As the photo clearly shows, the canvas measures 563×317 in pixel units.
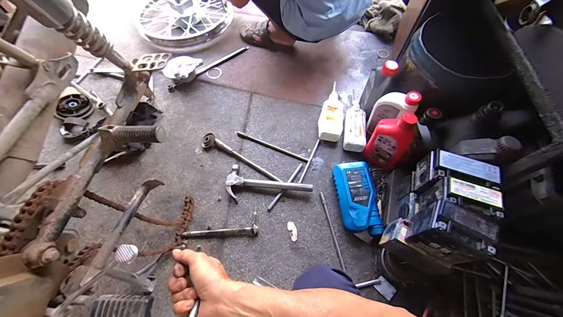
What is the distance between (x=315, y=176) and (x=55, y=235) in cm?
65.7

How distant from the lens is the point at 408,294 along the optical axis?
661 millimetres

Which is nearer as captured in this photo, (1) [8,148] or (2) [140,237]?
(1) [8,148]

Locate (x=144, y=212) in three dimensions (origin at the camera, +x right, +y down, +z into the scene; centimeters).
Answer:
(-43.8, 17.5, 76.0)

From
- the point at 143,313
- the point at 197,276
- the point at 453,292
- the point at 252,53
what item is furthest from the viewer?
the point at 252,53

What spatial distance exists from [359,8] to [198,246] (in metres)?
1.060

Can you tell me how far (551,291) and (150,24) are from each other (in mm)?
1813

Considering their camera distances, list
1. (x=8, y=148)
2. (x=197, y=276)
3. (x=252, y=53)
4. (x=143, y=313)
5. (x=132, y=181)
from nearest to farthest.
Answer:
(x=197, y=276)
(x=143, y=313)
(x=8, y=148)
(x=132, y=181)
(x=252, y=53)

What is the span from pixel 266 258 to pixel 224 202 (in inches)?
8.63

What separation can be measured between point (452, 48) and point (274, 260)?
88.7cm

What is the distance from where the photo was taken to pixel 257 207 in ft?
2.527

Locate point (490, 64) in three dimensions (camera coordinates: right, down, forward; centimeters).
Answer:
(57.7, -25.9, 65.5)

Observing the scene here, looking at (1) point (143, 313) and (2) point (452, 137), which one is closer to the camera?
(1) point (143, 313)

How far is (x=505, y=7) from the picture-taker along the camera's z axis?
0.623 meters

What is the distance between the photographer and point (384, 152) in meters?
0.770

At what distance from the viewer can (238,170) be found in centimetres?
81.1

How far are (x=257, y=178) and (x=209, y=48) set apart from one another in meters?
0.718

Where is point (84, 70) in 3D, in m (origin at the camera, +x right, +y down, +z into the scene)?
(-0.860, -0.387, 1.036)

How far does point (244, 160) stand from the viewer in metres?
0.839

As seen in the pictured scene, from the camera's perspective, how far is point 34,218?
0.378 meters

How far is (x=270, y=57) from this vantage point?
1102 millimetres

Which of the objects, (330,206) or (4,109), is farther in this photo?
(330,206)

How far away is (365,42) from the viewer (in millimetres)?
1156
